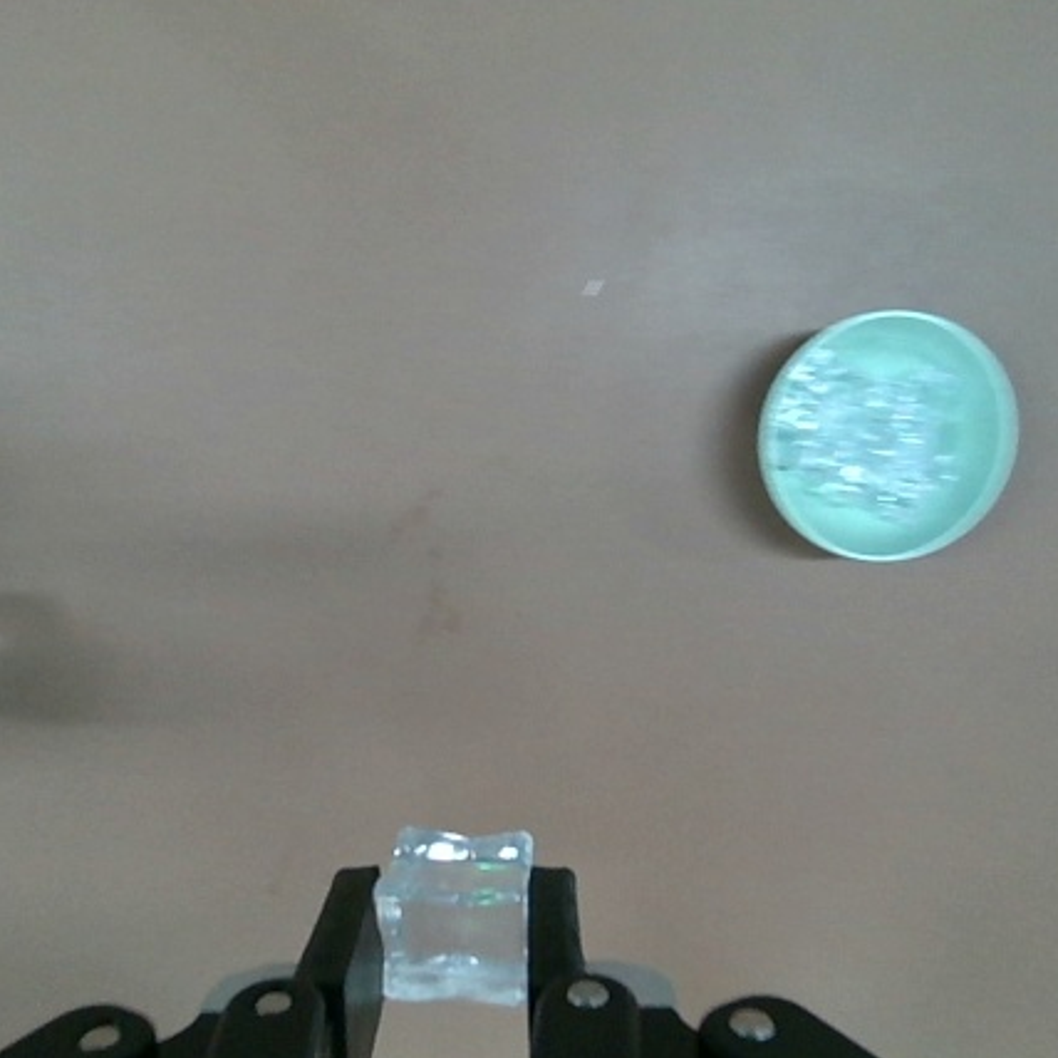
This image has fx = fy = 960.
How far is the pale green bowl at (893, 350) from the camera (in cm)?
51.7
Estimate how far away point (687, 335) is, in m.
0.56
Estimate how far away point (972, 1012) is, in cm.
64.5
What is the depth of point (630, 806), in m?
0.61
